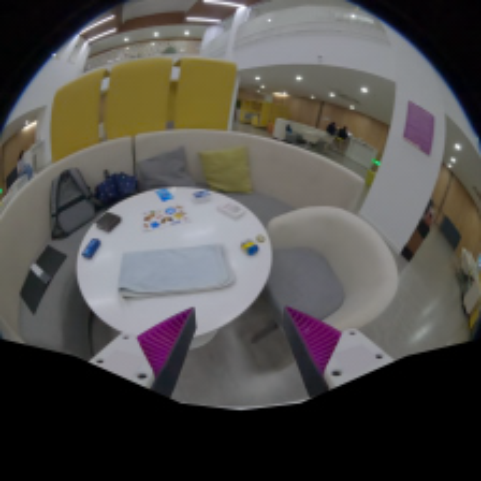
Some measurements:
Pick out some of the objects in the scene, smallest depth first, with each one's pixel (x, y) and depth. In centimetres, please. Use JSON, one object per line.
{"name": "light blue folded towel", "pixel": [202, 267], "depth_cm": 61.1}
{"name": "black wallet", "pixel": [108, 222], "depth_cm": 68.1}
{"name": "blue and yellow object", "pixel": [250, 248], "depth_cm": 69.3}
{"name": "sticker sheet", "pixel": [162, 217], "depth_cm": 78.9}
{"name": "white armchair", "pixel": [366, 269], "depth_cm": 80.3}
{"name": "white box", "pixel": [230, 209], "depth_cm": 87.3}
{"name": "blue packet", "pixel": [164, 194], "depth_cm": 93.4}
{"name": "gray pillow", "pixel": [164, 168], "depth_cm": 132.8}
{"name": "yellow-green pillow", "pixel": [226, 170], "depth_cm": 148.3}

